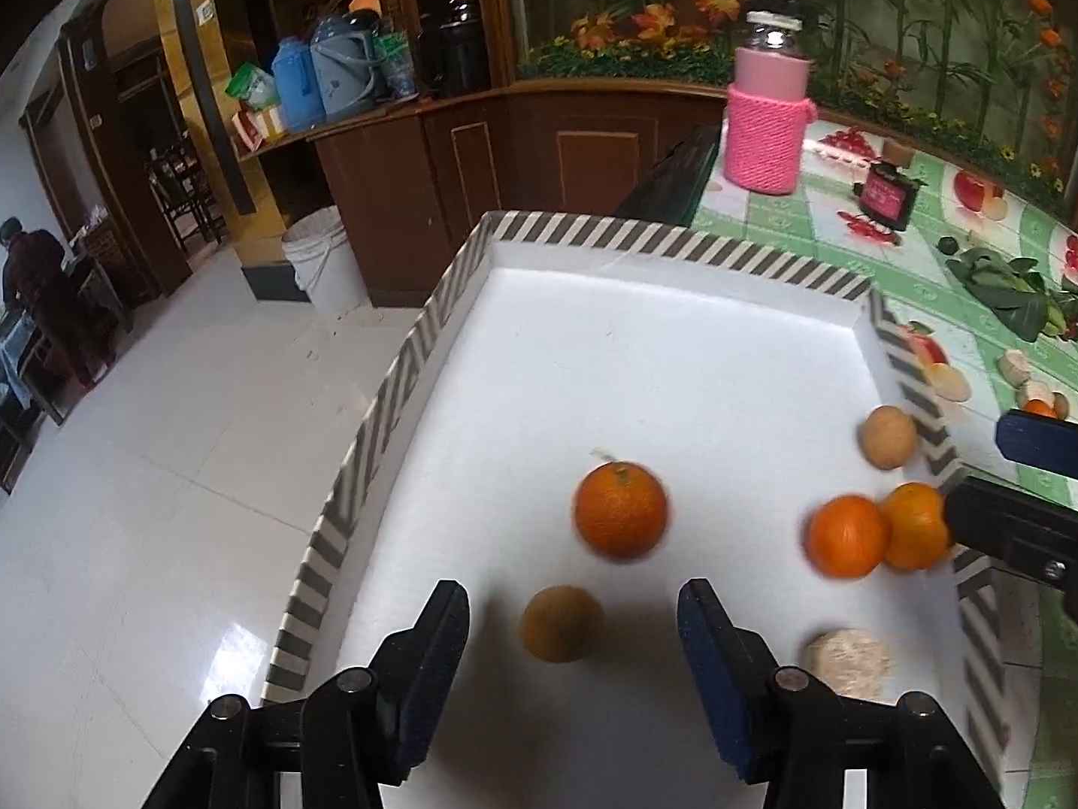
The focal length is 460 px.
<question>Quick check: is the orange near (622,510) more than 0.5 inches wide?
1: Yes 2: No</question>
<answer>1: Yes</answer>
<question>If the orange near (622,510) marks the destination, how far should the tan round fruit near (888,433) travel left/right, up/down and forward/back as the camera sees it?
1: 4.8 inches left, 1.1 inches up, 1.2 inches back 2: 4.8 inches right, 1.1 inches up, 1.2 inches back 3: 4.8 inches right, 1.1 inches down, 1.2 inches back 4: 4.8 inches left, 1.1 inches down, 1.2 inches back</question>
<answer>4: 4.8 inches left, 1.1 inches down, 1.2 inches back</answer>
